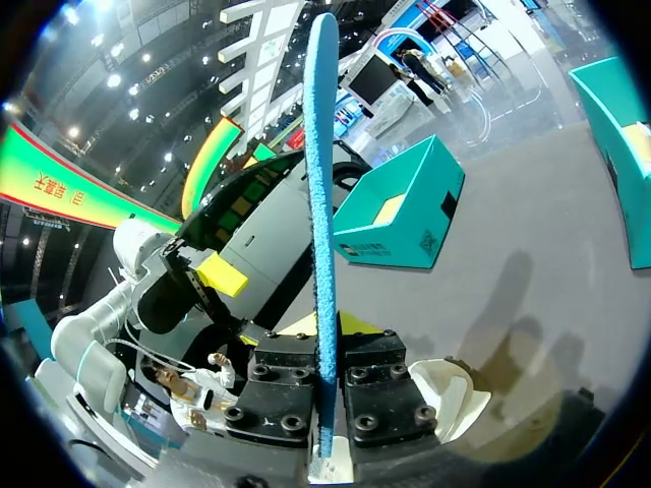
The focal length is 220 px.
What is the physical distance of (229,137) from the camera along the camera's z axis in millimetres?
5790

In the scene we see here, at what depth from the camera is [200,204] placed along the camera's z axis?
2.191m

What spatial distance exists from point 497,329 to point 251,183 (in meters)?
2.840

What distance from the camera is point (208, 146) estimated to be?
217.58 inches

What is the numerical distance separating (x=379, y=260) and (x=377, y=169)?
32.8 cm

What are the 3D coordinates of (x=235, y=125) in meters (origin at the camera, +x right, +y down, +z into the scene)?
(-3.024, -3.469, 5.796)

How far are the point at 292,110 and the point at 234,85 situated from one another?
2507 mm

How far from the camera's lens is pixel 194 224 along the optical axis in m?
2.214

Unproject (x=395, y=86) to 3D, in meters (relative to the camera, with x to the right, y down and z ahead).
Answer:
(1.885, -4.273, 5.000)

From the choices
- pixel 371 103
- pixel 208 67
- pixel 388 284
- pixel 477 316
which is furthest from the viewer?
pixel 371 103

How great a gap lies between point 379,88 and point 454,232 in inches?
269.79

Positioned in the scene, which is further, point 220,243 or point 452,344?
point 220,243

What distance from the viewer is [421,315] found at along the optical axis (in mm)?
341

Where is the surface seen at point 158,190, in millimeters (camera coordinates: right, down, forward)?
(-5225, -1321, 4927)

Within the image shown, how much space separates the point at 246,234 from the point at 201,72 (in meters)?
4.912

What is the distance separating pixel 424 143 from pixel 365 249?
0.318 meters

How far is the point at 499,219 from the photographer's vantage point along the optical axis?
1.020ft

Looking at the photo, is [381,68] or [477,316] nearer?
[477,316]

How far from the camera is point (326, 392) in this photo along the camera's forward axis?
0.067 meters

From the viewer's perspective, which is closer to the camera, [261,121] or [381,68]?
[381,68]

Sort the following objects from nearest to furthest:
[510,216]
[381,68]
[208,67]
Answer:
[510,216]
[208,67]
[381,68]

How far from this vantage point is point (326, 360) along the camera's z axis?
0.070 meters

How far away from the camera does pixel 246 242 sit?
2.373 m
